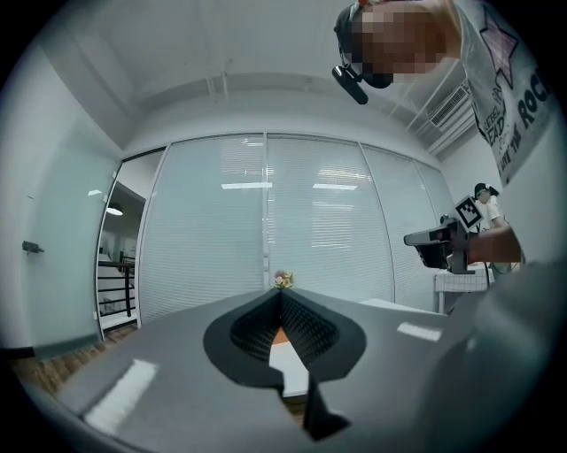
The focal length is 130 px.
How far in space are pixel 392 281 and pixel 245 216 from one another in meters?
1.401

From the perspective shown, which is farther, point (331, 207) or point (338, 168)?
point (338, 168)

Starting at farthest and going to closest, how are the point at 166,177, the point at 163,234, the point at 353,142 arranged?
1. the point at 353,142
2. the point at 166,177
3. the point at 163,234

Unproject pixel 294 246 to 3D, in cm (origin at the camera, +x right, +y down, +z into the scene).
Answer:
(8.2, 15.5, 97.4)

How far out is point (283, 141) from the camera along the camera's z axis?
1.258 m

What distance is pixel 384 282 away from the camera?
0.949 m

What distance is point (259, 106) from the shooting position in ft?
4.539

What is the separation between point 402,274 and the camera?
3.209 ft

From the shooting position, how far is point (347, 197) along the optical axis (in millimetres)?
1133

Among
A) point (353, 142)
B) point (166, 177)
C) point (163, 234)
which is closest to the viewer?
point (163, 234)

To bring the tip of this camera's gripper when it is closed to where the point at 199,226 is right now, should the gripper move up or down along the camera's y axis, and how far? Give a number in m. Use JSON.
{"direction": "up", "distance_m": 0.042}

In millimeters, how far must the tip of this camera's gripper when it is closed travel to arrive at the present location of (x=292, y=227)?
905

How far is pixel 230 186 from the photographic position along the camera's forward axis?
3.465 ft

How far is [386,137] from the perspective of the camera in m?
1.528

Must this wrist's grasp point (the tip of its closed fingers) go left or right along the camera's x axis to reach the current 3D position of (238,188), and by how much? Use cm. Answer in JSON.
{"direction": "left", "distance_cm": 37.8}

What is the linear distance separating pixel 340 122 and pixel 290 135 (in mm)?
829

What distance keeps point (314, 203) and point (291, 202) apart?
0.610 ft

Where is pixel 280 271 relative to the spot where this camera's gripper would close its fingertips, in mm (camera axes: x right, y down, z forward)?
(-27, 230, 690)

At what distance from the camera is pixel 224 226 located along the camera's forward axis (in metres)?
0.964

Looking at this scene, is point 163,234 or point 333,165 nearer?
point 163,234

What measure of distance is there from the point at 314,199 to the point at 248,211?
554mm

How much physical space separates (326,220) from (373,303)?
29.53 inches

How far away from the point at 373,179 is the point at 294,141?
0.929 metres

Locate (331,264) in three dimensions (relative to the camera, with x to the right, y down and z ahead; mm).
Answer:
(366, 301, 959)

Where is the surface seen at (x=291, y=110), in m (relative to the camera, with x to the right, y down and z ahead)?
(0.098, -1.497, 1.413)

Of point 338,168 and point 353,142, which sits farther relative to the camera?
point 353,142

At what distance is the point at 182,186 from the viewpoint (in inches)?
39.80
